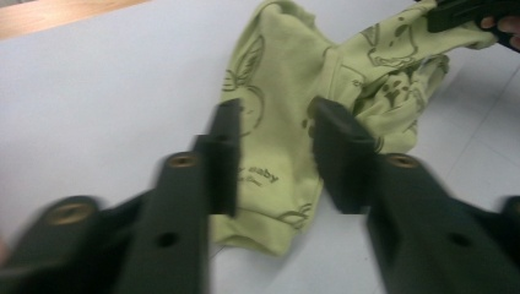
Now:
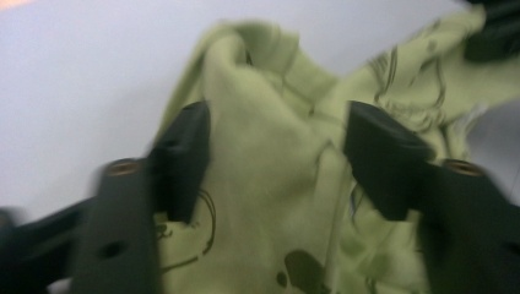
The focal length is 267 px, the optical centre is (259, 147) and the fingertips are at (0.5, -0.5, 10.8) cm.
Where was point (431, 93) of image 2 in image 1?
[405, 52]
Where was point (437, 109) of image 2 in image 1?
[409, 58]
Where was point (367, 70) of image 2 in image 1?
[360, 36]
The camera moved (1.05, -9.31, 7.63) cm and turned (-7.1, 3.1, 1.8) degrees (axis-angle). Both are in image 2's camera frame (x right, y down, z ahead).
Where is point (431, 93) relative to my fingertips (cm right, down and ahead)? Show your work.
Match in image 1: (405, 52)
Lens distortion: small
With the camera's turn undone = (405, 52) rotated by (7.1, -3.1, -1.8) degrees = (390, 12)
Disparity in y = 12 - 93 = -81 px
Pixels from centre = 12 - 147 = -135 px
Depth = (focal length * move down - pixels from centre * move ahead) / disparity = (267 * (-9.31) - (-135) * 7.63) / (-81) = (-2485.77 - (-1030.05)) / (-81) = -1455.72 / (-81) = 18.0 cm
Right of the camera = (x - centre x) * depth / focal length = (431 - 259) * 18.0 / 267 = 11.6 cm
Down from the camera = (y - centre y) * depth / focal length = (93 - 147) * 18.0 / 267 = -3.6 cm
Offset = (right, down, depth) - fingertips = (11.6, -3.6, 18.0) - (0.5, -0.5, 10.8) = (11.1, -3.1, 7.2) cm
Between the fingers? no
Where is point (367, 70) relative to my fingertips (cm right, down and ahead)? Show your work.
Match in image 1: (360, 36)
Lens distortion: small
With the camera's turn undone = (360, 36) rotated by (7.1, -3.1, -1.8) degrees = (345, -6)
Disparity in y = -6 - 70 = -76 px
Pixels from centre = -6 - 147 = -153 px
Depth = (focal length * move down - pixels from centre * move ahead) / disparity = (267 * (-9.31) - (-153) * 7.63) / (-76) = (-2485.77 - (-1167.39)) / (-76) = -1318.38 / (-76) = 17.3 cm
Right of the camera = (x - centre x) * depth / focal length = (367 - 259) * 17.3 / 267 = 7.0 cm
Down from the camera = (y - centre y) * depth / focal length = (70 - 147) * 17.3 / 267 = -5.0 cm
Offset = (right, down, depth) - fingertips = (7.0, -5.0, 17.3) - (0.5, -0.5, 10.8) = (6.5, -4.5, 6.5) cm
Between the fingers? no
